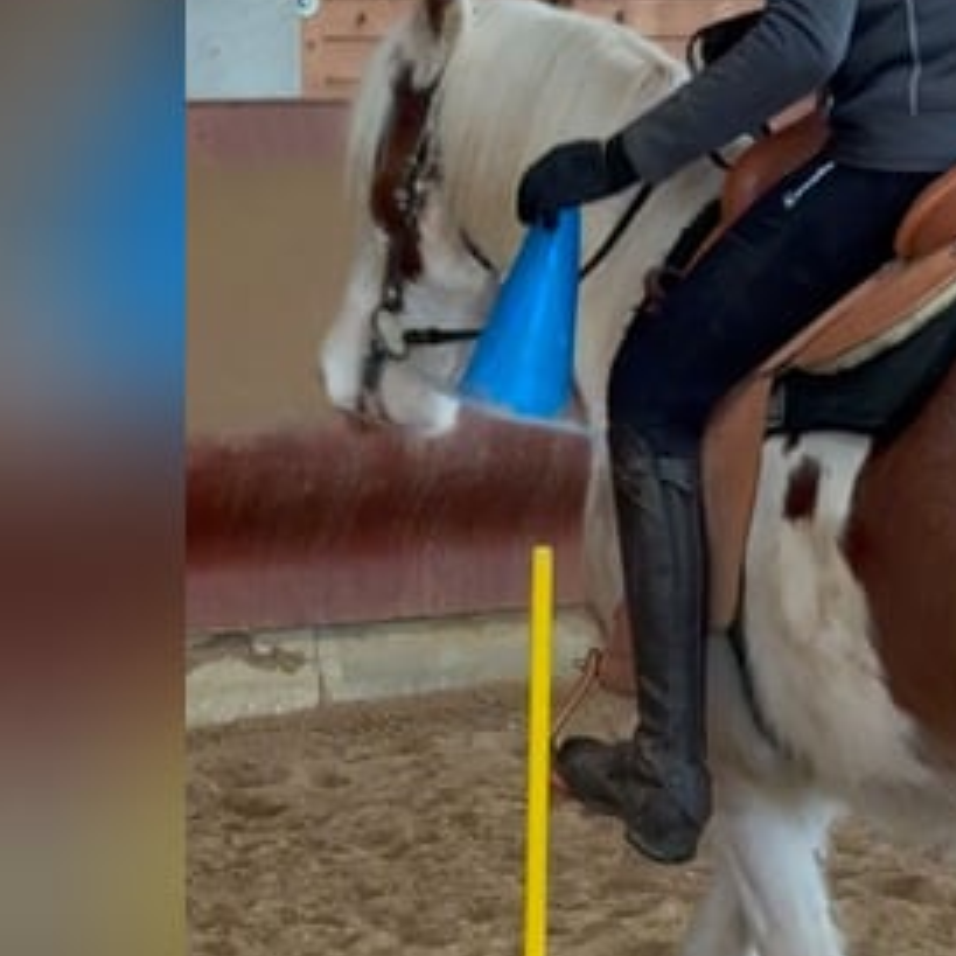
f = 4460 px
camera range to the yellow pole seen at 534,926:
4.63 m
the rider seen at 856,26 depth estimate:
4.82 m
the tall black riding boot seen at 663,660 ↔ the rider seen at 856,26 distance:
0.72 m
the tall black riding boot seen at 663,660 depth estimate:
4.84 m
the point at 908,765 depth (from camera):
4.76 m
